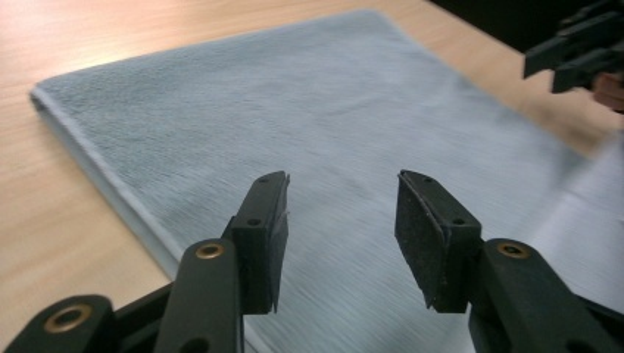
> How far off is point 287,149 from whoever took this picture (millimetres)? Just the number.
228
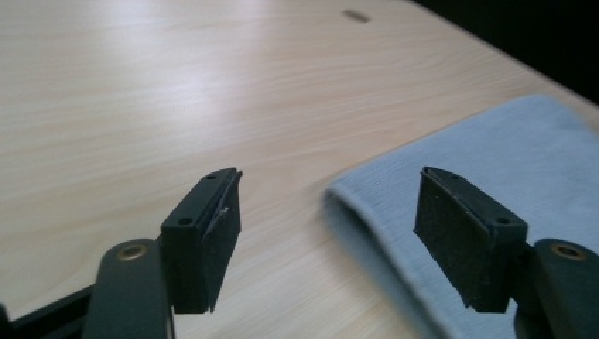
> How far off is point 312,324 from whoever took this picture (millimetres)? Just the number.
165
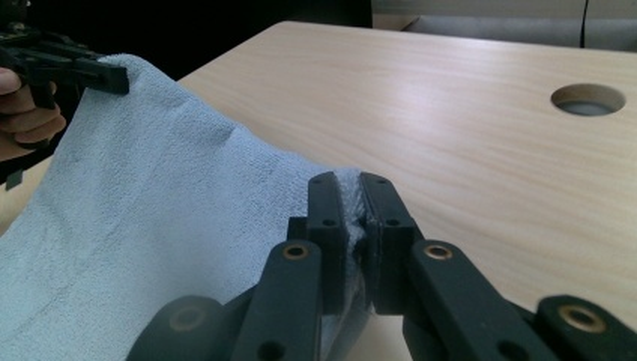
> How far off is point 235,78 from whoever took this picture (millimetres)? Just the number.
518
